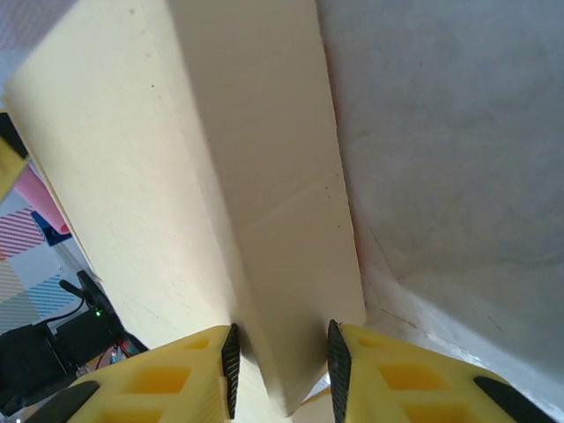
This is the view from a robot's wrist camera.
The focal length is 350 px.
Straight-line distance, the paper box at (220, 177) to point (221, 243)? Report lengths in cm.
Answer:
1.5 cm.
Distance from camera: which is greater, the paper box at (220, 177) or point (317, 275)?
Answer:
Point (317, 275).
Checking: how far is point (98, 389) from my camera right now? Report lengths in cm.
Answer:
6.0 cm.
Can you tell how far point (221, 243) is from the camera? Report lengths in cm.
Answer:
7.5 cm.
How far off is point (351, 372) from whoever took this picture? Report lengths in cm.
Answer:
6.6 cm.
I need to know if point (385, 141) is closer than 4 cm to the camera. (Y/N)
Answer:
N.
